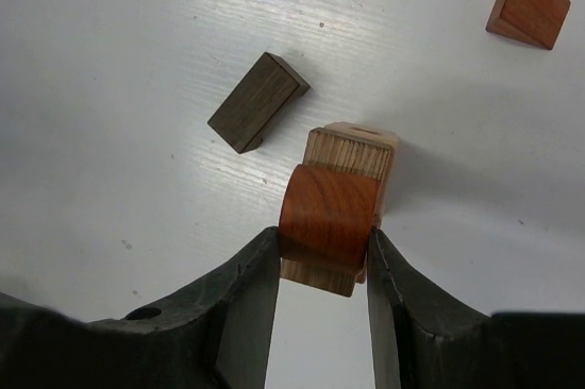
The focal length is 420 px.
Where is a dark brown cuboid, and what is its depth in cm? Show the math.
Location: (257, 102)
Edges: (224, 140), (290, 66)
Apparent size = sqrt((290 - 224)^2 + (140 - 66)^2) = 99 px
True size: about 6.2 cm
Distance from the camera = focal length * true size / apparent size = 420 * 6.2 / 99 = 26.3 cm
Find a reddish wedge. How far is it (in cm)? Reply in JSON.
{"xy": [528, 5], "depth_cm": 22.6}
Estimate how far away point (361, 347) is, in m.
0.31
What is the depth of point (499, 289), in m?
0.29
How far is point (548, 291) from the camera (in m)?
0.28
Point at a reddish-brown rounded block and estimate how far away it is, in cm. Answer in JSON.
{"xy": [328, 213], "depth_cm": 14.3}
